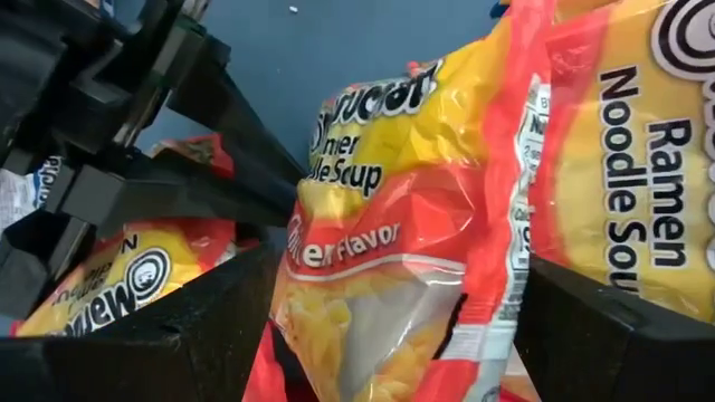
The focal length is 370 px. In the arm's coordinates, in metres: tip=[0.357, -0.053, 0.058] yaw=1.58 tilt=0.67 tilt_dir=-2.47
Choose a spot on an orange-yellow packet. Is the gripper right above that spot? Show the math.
Orange-yellow packet: pixel (384, 246)
Spot straight below the gripper: (391, 262)
Gap right in the image ~ 0.003 m
Gap up in the image ~ 0.004 m
Image right, in the arm's axes = (cos(yaw), sin(yaw)) = (cos(1.58), sin(1.58)) = (-0.009, 1.000)
Image up, in the arm's axes = (-sin(yaw), cos(yaw)) = (-1.000, -0.009)
Move = gap right * image right + gap up * image up = 0.003 * (-0.009, 1.000) + 0.004 * (-1.000, -0.009) = (-0.004, 0.003) m
New position = tip + move = (0.357, -0.053) + (-0.004, 0.003) = (0.353, -0.050) m
Length of the move = sqrt((-0.004)**2 + 0.003**2) = 0.005 m
Lined up (within 0.02 m)? 0.005 < 0.02, so yes
